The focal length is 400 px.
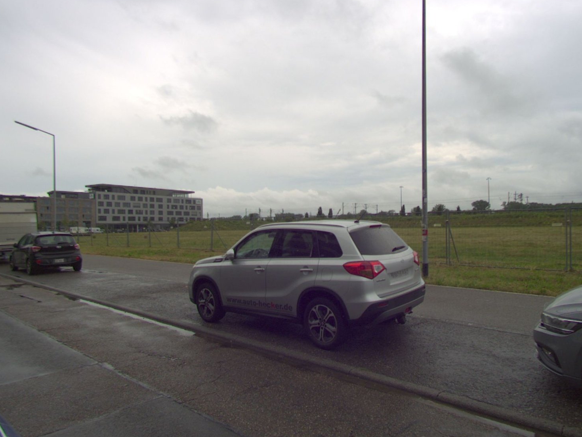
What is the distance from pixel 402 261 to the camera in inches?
201

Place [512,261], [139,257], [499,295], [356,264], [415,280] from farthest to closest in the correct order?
[139,257] > [512,261] > [499,295] > [415,280] > [356,264]

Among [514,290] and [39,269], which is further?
[39,269]

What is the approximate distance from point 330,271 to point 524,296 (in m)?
4.66

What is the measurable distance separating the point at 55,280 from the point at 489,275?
12375 mm

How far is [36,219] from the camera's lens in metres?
19.9

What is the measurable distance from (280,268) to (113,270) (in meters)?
10.8

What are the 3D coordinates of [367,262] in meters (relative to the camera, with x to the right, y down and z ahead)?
(0.94, 0.52, 4.75)

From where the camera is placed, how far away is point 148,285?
10538 mm

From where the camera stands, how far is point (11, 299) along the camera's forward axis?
9.35 metres

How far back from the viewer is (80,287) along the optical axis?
10928 millimetres

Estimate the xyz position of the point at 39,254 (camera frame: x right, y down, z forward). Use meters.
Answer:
(-8.83, 1.23, 14.37)

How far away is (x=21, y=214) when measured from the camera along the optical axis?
769 inches

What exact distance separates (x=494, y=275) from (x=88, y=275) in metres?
12.1

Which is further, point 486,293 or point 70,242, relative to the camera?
point 70,242

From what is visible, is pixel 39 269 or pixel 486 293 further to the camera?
pixel 39 269

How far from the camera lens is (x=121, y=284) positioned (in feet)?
35.9

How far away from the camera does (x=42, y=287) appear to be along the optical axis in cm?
1132

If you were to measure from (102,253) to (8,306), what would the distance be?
1457 cm

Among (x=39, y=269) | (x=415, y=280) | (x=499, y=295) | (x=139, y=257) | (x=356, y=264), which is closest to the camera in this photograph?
(x=356, y=264)

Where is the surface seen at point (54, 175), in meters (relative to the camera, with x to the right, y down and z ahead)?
(-17.29, -3.08, 30.02)

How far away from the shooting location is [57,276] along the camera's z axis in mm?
13199

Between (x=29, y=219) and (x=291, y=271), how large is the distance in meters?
19.1
